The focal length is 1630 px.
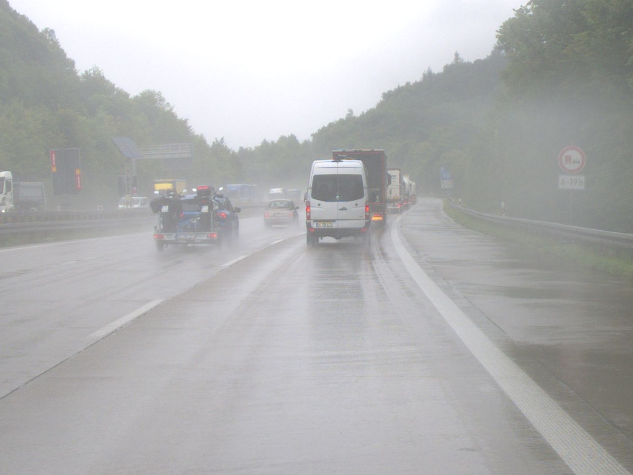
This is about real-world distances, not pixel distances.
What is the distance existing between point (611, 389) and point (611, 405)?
42 cm

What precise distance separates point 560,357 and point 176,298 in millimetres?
22899

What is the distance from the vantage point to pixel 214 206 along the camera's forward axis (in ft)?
142

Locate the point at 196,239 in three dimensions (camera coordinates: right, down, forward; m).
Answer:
(-3.26, 0.04, 44.29)

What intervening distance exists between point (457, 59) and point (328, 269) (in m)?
7.99

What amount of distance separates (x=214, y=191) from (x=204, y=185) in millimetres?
1443

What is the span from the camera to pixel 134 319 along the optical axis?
19314 mm

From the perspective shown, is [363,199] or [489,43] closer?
[489,43]

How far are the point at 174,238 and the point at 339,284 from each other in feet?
22.9

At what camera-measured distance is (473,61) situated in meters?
44.2

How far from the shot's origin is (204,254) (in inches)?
1708

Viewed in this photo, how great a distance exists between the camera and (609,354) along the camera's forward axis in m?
44.0

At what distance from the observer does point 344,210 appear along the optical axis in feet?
159

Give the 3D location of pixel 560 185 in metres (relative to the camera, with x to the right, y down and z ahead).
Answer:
(6.67, -1.41, 44.30)

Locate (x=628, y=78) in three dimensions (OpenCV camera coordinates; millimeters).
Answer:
(10265, -5202, 53215)

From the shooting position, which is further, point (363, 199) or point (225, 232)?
point (363, 199)

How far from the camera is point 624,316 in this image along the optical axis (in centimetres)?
4398

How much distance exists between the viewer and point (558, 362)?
44.1 metres

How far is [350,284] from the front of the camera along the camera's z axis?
48.5m

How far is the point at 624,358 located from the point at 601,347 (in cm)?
71
